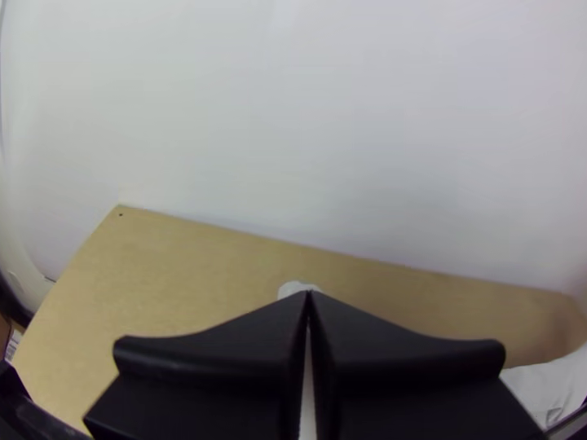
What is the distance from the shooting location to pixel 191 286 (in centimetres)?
34.1

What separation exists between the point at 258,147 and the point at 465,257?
436mm

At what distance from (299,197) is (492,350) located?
0.387 metres

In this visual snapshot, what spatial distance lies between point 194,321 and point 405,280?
0.338 m

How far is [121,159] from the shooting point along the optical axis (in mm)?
383

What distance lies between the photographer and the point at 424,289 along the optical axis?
1.423ft

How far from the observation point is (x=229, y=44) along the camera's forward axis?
0.968ft

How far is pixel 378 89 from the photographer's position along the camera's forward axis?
322 mm

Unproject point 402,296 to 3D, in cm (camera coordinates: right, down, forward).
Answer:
(17.2, 12.1, 41.3)

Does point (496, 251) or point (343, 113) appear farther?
point (496, 251)

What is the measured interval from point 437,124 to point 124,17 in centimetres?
47.1

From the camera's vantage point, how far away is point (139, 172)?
0.397m

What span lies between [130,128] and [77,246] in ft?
1.121

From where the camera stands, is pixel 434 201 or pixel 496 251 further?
pixel 496 251

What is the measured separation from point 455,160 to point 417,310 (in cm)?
24.0

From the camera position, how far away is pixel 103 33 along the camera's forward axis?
0.882ft

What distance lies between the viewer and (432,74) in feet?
0.991

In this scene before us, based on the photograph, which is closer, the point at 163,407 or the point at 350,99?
the point at 163,407

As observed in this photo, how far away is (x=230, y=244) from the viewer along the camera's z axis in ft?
1.387

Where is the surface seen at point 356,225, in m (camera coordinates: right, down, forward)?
(0.101, 0.008, 0.443)

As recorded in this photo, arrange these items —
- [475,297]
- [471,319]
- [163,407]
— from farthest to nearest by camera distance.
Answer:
[475,297] → [471,319] → [163,407]

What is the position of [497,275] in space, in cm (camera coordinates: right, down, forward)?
(46.3, 12.7, 51.0)

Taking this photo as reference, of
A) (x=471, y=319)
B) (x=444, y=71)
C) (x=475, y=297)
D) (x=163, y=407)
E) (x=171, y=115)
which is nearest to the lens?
(x=163, y=407)
